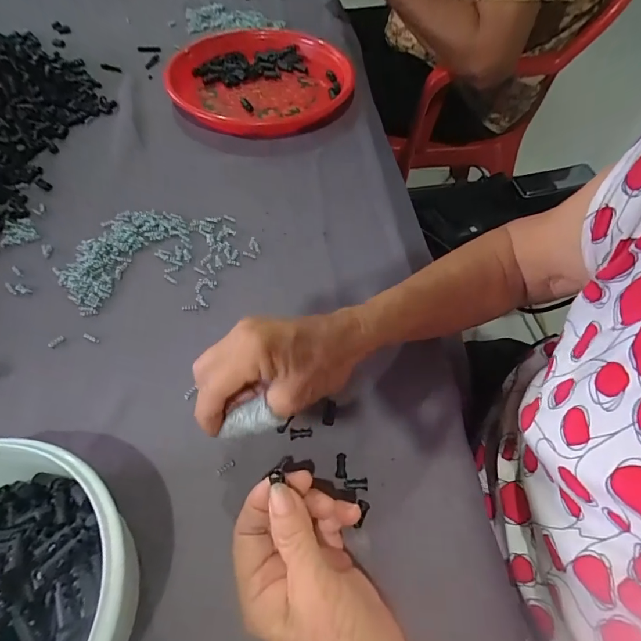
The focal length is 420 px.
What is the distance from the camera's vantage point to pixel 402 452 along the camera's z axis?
31.7 centimetres

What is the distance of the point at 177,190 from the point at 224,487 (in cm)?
32.1

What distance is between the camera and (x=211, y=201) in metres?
0.45

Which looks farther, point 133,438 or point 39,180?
point 39,180

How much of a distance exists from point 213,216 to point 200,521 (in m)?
0.30

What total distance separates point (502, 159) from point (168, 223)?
2.413ft

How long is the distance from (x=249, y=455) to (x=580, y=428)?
21.8 centimetres

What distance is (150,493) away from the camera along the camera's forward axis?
0.30 m

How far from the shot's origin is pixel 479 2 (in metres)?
0.57

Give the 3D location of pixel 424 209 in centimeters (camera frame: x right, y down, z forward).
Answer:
(16.4, -17.5, 66.5)

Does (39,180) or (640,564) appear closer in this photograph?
(640,564)

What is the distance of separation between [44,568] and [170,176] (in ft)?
1.27

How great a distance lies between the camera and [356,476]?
307mm

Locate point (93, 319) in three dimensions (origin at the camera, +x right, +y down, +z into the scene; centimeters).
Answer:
(-20.3, -0.1, 37.7)

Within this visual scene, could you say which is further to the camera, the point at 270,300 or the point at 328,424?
the point at 270,300

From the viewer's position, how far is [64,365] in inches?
13.84

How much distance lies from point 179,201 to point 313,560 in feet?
1.25

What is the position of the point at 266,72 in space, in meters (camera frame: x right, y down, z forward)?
(-0.078, -0.356, 0.606)

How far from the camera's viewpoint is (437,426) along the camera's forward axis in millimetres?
325

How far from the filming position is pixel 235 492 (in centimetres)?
30.1

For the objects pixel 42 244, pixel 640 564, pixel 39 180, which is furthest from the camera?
pixel 39 180

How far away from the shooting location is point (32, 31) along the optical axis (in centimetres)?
67.0

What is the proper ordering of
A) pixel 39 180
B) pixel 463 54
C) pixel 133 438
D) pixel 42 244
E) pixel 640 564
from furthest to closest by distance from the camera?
pixel 463 54
pixel 39 180
pixel 42 244
pixel 133 438
pixel 640 564
